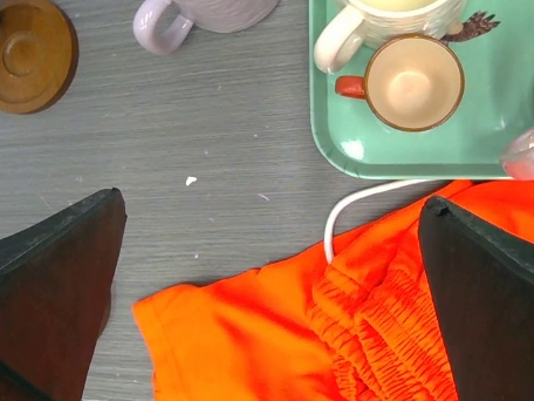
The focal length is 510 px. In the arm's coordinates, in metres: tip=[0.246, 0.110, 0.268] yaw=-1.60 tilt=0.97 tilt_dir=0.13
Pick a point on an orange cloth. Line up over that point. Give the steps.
Orange cloth: pixel (303, 339)
Where the gripper would land: (347, 190)
Gap right in the image ≈ -0.034 m
Gap up in the image ≈ -0.112 m
Image right, in the arm's axes = (cos(yaw), sin(yaw)) = (cos(-1.60), sin(-1.60)) = (-0.029, -1.000)
Image up, in the arm's axes = (-sin(yaw), cos(yaw)) = (1.000, -0.029)
Move = gap right × image right + gap up × image up = -0.034 × (-0.029, -1.000) + (-0.112) × (1.000, -0.029) = (-0.111, 0.037) m
Target = tip + move = (0.246, 0.110) + (-0.111, 0.037) = (0.135, 0.147) m
Length of the move = √((-0.111)² + 0.037²) = 0.117 m
Lined up to begin with (within 0.02 m)? 0.117 ≥ 0.02, so no
